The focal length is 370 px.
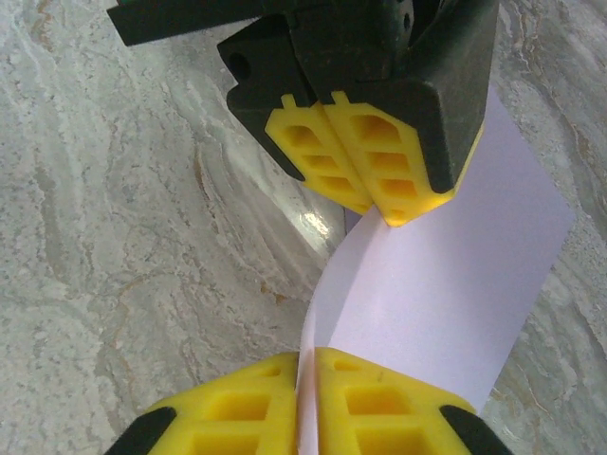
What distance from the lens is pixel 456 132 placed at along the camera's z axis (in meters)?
0.082

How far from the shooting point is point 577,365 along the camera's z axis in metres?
0.180

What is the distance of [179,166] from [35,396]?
3.73 inches

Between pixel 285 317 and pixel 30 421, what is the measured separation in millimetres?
87

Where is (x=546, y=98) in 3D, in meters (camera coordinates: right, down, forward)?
(0.172, -0.092, 0.260)

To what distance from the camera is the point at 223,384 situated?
73 mm

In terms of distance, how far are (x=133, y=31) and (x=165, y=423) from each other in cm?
8.5

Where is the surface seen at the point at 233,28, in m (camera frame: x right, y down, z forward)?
(-0.038, -0.106, 0.195)

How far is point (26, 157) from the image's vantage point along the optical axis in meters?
0.140

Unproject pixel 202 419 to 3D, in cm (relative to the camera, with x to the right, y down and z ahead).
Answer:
(-1.7, 3.3, 6.3)

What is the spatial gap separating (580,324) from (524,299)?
0.135 ft

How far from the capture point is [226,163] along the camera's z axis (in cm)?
16.4

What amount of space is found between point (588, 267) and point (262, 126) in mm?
211

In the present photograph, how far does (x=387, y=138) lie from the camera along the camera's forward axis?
0.085 meters

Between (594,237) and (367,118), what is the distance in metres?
0.211

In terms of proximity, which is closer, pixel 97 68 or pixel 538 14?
pixel 97 68

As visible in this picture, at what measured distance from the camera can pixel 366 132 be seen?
0.087 meters

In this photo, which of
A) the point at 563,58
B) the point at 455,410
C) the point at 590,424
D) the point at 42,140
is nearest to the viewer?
the point at 455,410

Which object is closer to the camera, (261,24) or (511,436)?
(261,24)

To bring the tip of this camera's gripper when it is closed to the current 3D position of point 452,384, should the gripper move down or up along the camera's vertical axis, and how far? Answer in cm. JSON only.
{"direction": "down", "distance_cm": 2.5}

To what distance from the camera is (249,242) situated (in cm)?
15.4

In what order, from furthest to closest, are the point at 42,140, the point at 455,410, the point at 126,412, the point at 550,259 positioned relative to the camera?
the point at 550,259
the point at 42,140
the point at 126,412
the point at 455,410

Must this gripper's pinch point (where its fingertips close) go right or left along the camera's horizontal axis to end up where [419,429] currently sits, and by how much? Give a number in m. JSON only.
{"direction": "right", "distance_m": 0.017}

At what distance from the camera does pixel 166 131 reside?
0.161m

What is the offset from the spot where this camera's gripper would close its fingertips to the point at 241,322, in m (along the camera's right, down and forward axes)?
(-0.025, 0.001, 0.047)

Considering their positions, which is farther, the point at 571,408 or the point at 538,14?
the point at 538,14

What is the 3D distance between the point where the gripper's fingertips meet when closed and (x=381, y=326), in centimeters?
4.3
